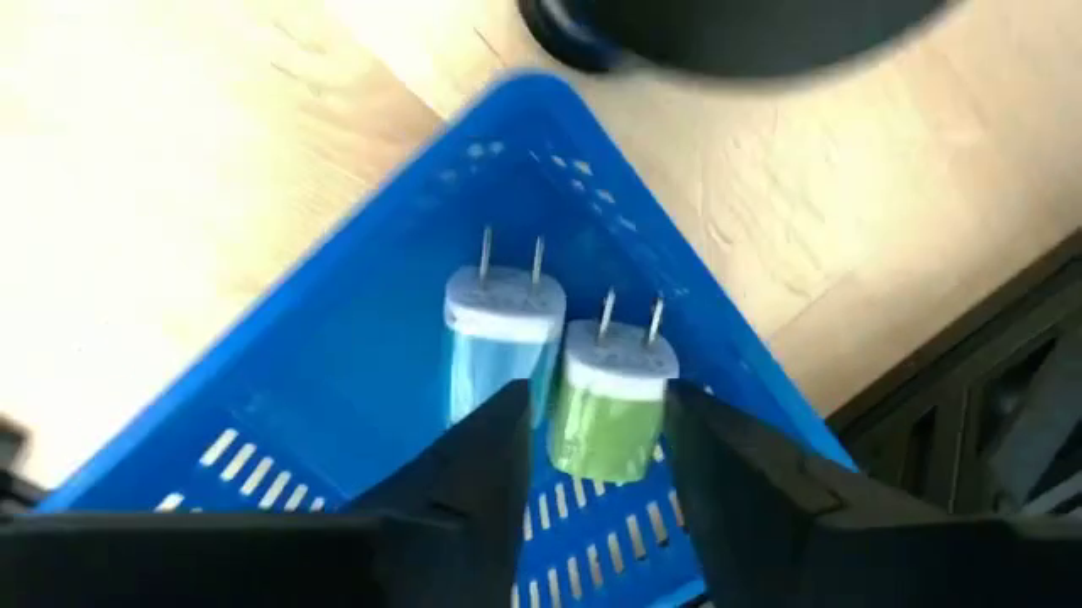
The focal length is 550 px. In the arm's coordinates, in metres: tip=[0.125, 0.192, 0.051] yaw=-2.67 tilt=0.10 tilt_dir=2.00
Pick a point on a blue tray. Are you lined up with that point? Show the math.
Blue tray: pixel (338, 389)
Spot straight below the gripper: (581, 288)
Offset right in the image ~ -0.075 m
Offset up in the image ~ -0.035 m
Image right, in the arm's axes = (cos(yaw), sin(yaw)) = (cos(-2.67), sin(-2.67)) = (-0.891, -0.454)
Image up, in the arm's axes = (-sin(yaw), cos(yaw)) = (0.454, -0.891)
Move = offset right * image right + offset up * image up = -0.075 * (-0.891, -0.454) + (-0.035) * (0.454, -0.891) = (0.051, 0.065) m
Goal = tip + move = (0.125, 0.192) + (0.051, 0.065) = (0.176, 0.257) m
Length of the move = sqrt(0.051**2 + 0.065**2) = 0.083 m
Lined up (within 0.02 m)? 0.083 >= 0.02, so no
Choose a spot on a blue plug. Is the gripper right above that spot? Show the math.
Blue plug: pixel (496, 345)
Spot straight below the gripper: (581, 288)
Offset right in the image ~ -0.022 m
Offset up in the image ~ -0.001 m
Image right, in the arm's axes = (cos(yaw), sin(yaw)) = (cos(-2.67), sin(-2.67)) = (-0.891, -0.454)
Image up, in the arm's axes = (-sin(yaw), cos(yaw)) = (0.454, -0.891)
Move = offset right * image right + offset up * image up = -0.022 * (-0.891, -0.454) + (-0.001) * (0.454, -0.891) = (0.019, 0.011) m
Goal = tip + move = (0.125, 0.192) + (0.019, 0.011) = (0.144, 0.203) m
Length of the move = sqrt(0.019**2 + 0.011**2) = 0.022 m
Lined up (within 0.02 m)? 0.022 >= 0.02, so no
